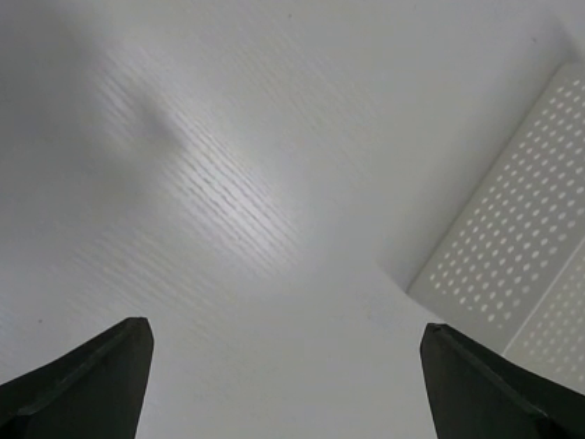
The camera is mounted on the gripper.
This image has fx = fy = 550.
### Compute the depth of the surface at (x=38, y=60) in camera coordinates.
Around 27.6 cm.

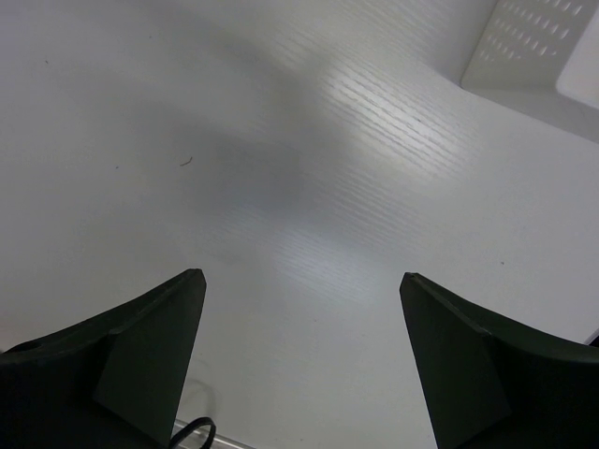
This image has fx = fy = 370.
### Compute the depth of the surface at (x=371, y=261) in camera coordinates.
Around 28.6 cm.

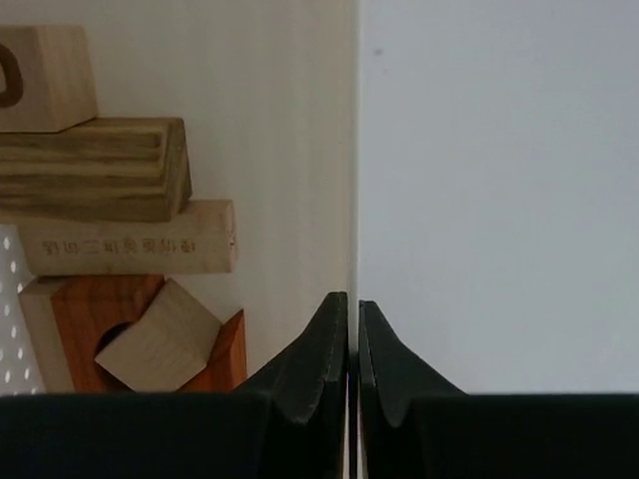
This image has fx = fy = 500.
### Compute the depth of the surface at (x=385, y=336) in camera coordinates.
Around 10.8 cm.

